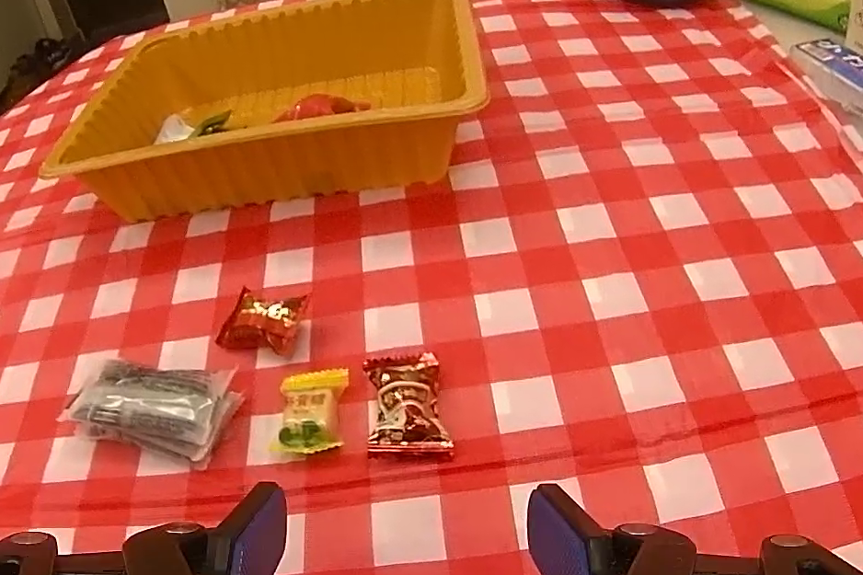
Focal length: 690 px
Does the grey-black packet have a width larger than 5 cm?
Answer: nope
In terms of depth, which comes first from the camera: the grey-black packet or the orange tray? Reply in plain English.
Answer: Between the grey-black packet and the orange tray, the one more in the foreground is the grey-black packet.
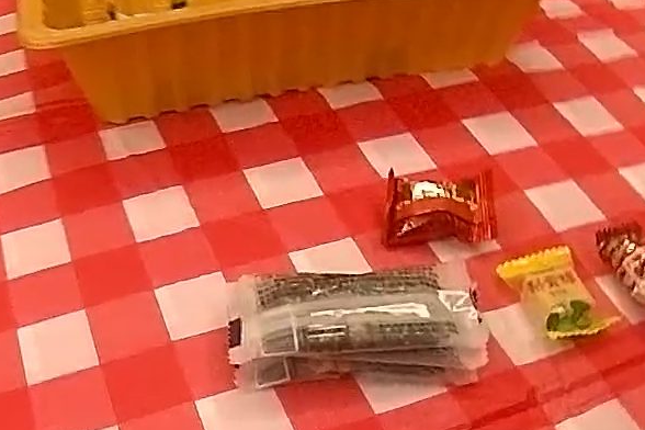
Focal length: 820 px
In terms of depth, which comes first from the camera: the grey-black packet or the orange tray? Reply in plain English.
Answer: Between the grey-black packet and the orange tray, the one more in the foreground is the grey-black packet.
